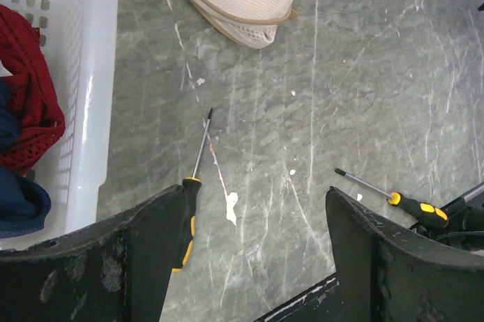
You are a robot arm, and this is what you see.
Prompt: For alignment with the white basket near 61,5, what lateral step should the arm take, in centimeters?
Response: left: 16.7 cm

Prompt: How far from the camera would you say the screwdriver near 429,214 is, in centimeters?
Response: about 41.4 cm

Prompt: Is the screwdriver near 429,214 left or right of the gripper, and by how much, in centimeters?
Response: right: 23.0 cm

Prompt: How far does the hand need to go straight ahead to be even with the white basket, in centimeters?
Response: about 17.2 cm

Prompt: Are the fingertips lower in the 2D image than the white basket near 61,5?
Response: yes

